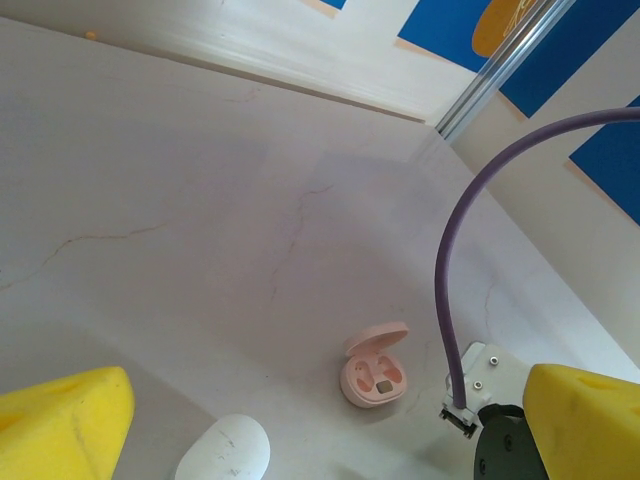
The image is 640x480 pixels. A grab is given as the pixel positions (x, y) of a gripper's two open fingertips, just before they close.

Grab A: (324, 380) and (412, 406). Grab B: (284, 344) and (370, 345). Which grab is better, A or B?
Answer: A

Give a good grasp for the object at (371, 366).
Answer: [[328, 358], [405, 352]]

